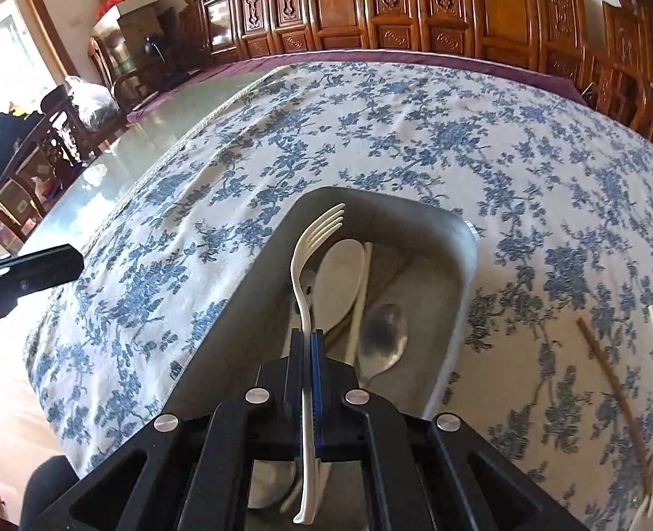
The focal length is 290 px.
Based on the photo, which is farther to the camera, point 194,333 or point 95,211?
point 95,211

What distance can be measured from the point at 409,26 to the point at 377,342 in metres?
1.238

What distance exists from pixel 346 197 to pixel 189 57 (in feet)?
6.331

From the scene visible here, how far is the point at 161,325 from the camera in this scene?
0.219 m

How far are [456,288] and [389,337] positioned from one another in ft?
0.198

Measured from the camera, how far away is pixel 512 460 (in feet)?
0.391

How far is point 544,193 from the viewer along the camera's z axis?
0.754 feet

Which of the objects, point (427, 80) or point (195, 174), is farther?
point (427, 80)

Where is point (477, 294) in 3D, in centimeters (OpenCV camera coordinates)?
(10.9, 2.0, 19.0)

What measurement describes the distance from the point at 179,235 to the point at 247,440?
26.8 cm

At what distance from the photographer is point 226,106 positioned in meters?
0.477

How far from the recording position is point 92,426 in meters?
0.166

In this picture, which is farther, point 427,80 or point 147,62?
point 147,62

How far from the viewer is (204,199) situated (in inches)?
12.20

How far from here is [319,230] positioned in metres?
0.171

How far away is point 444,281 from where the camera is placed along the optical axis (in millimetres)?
198

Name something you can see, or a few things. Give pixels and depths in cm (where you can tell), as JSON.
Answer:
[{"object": "brown chopstick", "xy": [611, 379]}, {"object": "grey metal tray", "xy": [460, 251], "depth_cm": 17.5}, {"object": "metal spoon", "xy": [384, 331], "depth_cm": 18.7}, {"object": "cream plastic fork", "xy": [301, 254]}, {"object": "pale chopstick", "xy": [361, 298], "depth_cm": 19.2}, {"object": "cream spoon", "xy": [341, 279], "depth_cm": 19.6}]

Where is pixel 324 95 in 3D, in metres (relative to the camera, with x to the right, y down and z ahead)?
(0.001, -0.284, 0.428)
